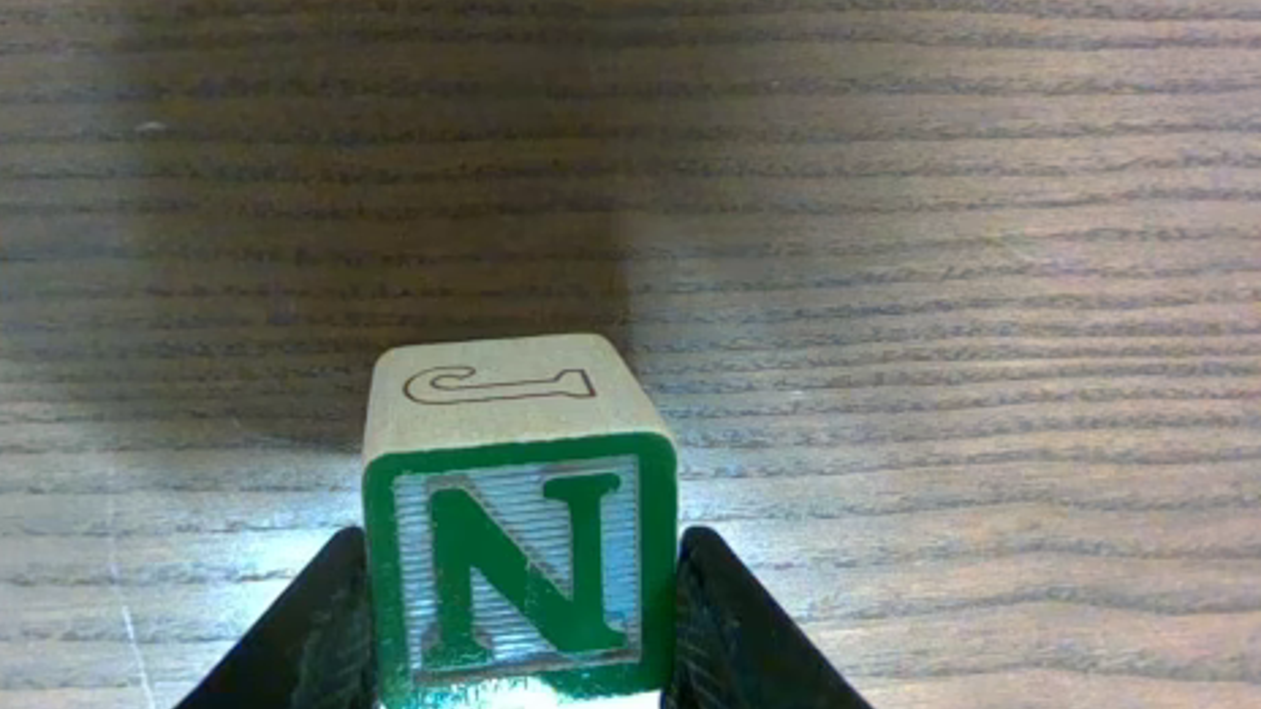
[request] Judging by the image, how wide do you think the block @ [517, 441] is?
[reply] About 2.8 cm
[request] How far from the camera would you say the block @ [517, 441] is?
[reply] About 8.0 cm
